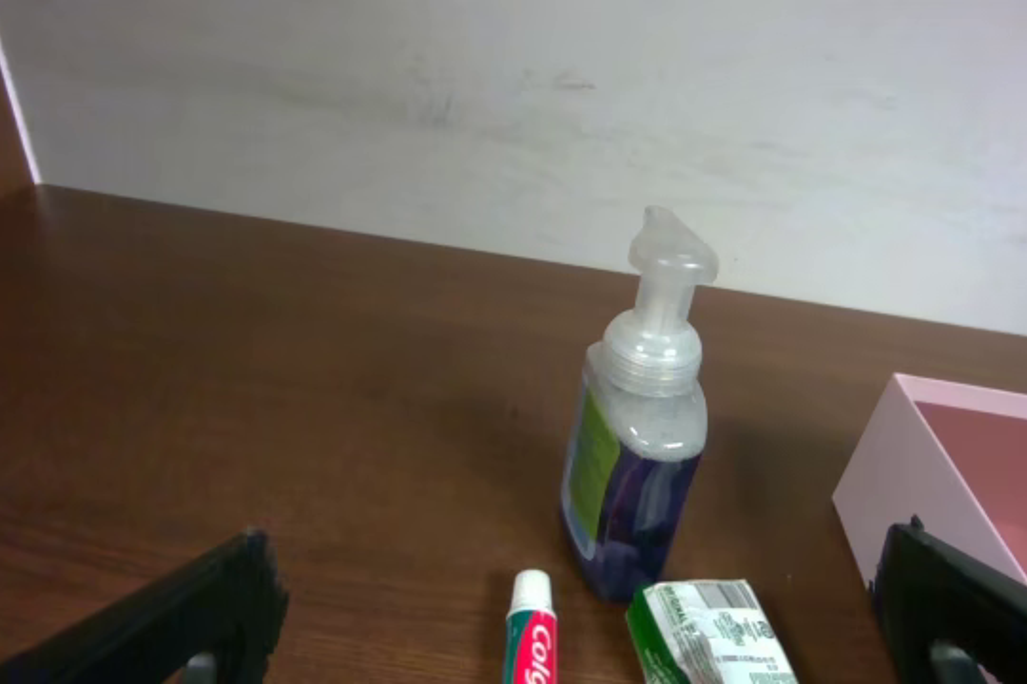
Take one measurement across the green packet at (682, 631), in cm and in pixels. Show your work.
Actual size ~ 5.7 cm
Edge pixels: (632, 631), (773, 631)
Apparent size = 773 - 632 = 141 px
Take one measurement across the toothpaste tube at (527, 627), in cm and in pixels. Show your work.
Actual size ~ 2.0 cm
Edge pixels: (506, 627), (556, 627)
Apparent size = 556 - 506 = 50 px
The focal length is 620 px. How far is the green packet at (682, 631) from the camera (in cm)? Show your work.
Distance from the camera = focal length * actual size / apparent size = 620 * 5.7 / 141 = 25.1 cm
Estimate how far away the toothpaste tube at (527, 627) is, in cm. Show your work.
Distance from the camera = focal length * actual size / apparent size = 620 * 2.0 / 50 = 24.8 cm
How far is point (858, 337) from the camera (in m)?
0.584
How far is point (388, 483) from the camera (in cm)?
33.5
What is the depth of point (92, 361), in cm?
38.8
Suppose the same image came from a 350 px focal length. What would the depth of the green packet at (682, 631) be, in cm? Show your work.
Distance from the camera = focal length * actual size / apparent size = 350 * 5.7 / 141 = 14.1 cm
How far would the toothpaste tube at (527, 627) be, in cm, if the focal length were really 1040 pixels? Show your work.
Distance from the camera = focal length * actual size / apparent size = 1040 * 2.0 / 50 = 41.6 cm
